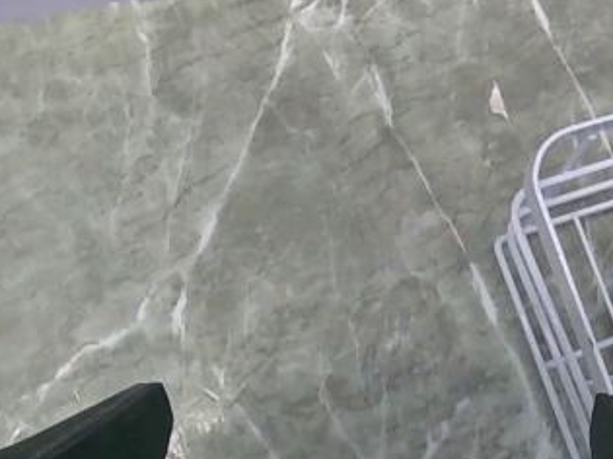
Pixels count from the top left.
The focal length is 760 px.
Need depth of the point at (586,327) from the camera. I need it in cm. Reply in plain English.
24 centimeters.
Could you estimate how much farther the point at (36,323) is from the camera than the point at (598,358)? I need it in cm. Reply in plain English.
The point at (36,323) is 11 centimeters farther back.
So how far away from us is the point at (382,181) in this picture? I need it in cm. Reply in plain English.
I'd estimate 37 centimeters.
